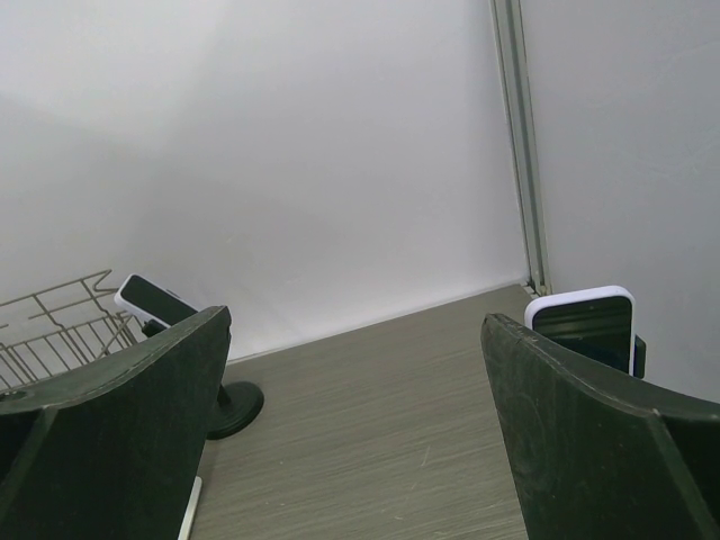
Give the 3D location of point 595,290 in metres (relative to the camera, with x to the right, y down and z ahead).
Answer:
(0.167, 0.015, 0.312)

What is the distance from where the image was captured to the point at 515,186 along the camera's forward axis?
0.75 m

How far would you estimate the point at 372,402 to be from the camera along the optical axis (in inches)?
24.53

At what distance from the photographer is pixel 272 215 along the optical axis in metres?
0.74

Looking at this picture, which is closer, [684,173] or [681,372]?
[684,173]

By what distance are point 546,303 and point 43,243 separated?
790 millimetres

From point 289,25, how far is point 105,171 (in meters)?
0.37

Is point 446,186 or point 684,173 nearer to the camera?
point 684,173

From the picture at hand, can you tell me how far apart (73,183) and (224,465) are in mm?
496

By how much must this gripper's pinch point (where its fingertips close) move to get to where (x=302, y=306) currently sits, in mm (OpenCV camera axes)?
(-108, 51, 670)

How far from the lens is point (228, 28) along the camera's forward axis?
2.041 ft

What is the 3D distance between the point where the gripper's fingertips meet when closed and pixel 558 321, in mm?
218

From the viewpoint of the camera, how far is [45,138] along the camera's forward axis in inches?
26.15

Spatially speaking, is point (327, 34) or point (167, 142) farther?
point (167, 142)

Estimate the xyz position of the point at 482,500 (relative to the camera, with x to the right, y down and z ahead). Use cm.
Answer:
(12.3, 23.7, 44.8)

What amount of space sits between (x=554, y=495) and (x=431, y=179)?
2.220ft

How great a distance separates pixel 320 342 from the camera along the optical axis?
79.9cm

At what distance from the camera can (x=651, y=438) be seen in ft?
0.20

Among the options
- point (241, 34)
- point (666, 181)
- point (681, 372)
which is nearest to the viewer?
point (666, 181)

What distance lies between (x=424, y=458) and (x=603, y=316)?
11.53 inches

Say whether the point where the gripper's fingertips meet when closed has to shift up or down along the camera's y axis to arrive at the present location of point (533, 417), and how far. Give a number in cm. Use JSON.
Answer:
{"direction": "down", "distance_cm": 1.7}

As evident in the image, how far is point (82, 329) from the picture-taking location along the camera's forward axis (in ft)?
2.55

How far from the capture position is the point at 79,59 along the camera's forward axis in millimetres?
624

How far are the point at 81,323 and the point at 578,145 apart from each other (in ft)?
2.77

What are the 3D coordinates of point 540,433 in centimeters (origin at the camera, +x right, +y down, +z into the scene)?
(4.1, 3.8, 10.0)

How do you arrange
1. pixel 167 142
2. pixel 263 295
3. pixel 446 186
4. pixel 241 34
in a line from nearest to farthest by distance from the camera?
1. pixel 241 34
2. pixel 167 142
3. pixel 446 186
4. pixel 263 295

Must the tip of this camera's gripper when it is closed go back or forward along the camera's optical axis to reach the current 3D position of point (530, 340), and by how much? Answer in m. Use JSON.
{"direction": "back", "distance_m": 0.037}
